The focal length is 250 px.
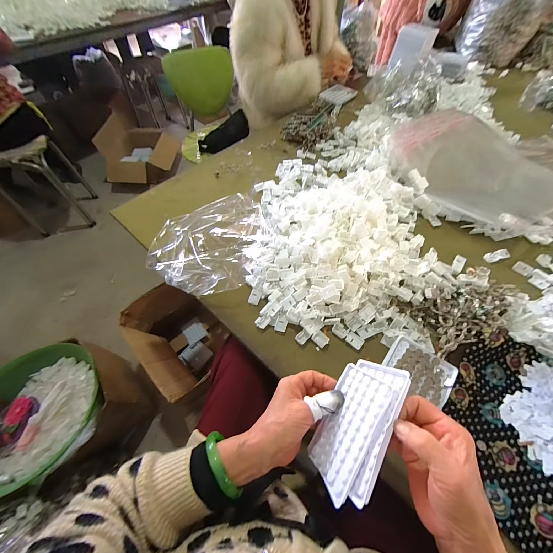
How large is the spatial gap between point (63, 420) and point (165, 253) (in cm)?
66.1

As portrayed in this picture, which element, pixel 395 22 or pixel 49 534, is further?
pixel 395 22

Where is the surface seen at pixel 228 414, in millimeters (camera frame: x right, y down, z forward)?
(-80, 233, 413)

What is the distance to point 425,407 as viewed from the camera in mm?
249

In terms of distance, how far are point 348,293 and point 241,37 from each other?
0.999m

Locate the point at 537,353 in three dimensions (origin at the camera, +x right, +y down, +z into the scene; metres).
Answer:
(0.430, 0.127, 0.404)

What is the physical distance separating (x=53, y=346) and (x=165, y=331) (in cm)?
36.4

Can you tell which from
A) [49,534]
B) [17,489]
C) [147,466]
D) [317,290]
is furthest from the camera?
[17,489]

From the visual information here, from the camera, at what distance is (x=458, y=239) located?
1.813ft

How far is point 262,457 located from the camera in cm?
27.7

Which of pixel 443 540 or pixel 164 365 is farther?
pixel 164 365

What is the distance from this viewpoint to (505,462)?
1.086 ft

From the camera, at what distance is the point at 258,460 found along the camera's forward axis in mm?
277

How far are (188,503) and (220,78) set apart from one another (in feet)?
5.687

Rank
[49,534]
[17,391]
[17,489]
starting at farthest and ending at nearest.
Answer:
[17,391] > [17,489] > [49,534]

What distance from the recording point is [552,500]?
0.306 meters

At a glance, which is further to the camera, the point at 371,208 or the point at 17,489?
the point at 17,489

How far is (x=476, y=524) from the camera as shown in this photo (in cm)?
19.2

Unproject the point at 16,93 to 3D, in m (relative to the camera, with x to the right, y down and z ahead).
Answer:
(-1.187, -0.834, 1.119)

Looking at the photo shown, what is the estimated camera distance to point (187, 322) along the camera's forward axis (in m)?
1.164

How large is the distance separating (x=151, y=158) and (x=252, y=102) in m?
1.047

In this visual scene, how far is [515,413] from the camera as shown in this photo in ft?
1.184

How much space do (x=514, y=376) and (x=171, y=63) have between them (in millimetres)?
1656
